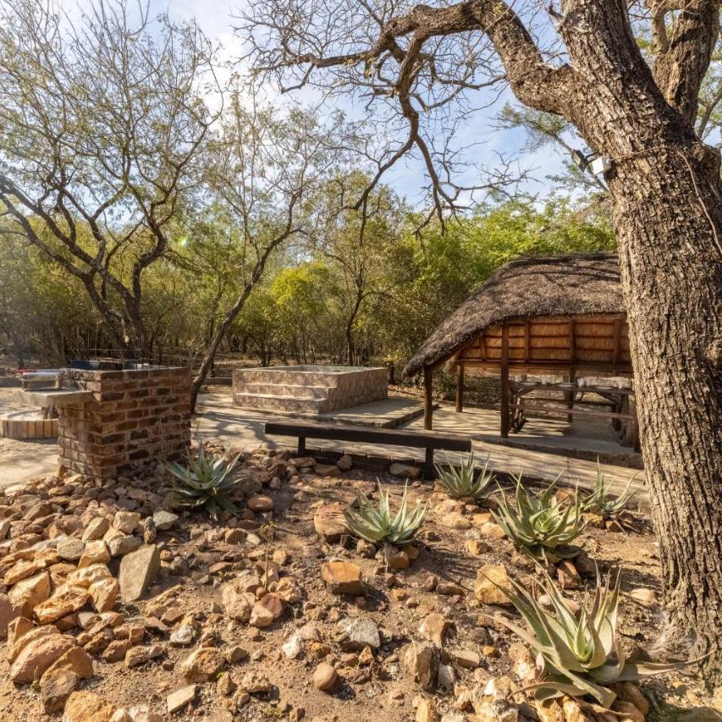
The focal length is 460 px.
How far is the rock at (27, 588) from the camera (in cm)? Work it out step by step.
Opposite edges: (10, 601), (51, 584)
Physical size ≈ 23.2 cm
Size in pixels = sqrt((51 - 10)^2 + (601 - 584)^2) = 44 px
Distance = focal length * physical size / size in pixels = 460 * 23.2 / 44 = 242.5 cm
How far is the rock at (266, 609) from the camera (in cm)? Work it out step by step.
Opposite edges: (266, 595), (266, 628)
Physical size ≈ 15.6 cm
Size in pixels = 628 - 595 = 33 px
Distance = focal length * physical size / size in pixels = 460 * 15.6 / 33 = 217.5 cm
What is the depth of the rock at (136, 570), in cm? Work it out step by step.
Opposite edges: (139, 547), (138, 599)
Physical size ≈ 28.3 cm
Size in pixels = sqrt((139 - 138)^2 + (599 - 547)^2) = 52 px
Distance = focal length * physical size / size in pixels = 460 * 28.3 / 52 = 250.3 cm
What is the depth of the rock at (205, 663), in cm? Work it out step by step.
Opposite edges: (181, 664), (225, 664)
Physical size ≈ 18.2 cm
Size in pixels = 225 - 181 = 44 px
Distance = focal length * physical size / size in pixels = 460 * 18.2 / 44 = 190.3 cm
